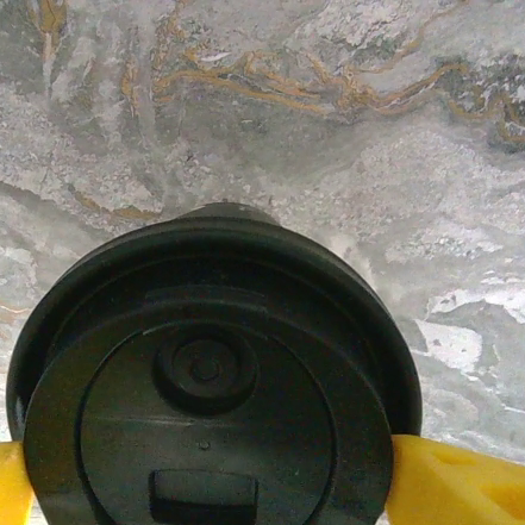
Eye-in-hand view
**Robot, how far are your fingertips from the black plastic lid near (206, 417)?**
1.3 cm

